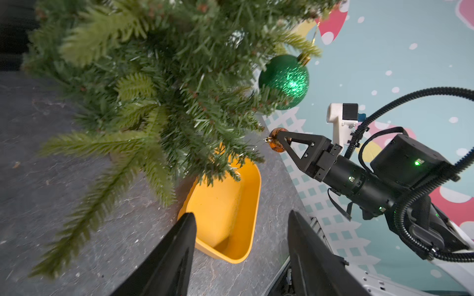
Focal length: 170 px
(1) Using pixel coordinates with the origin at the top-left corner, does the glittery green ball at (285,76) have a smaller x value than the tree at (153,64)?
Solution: no
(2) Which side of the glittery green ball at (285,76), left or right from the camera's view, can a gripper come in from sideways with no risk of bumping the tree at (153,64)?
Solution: right
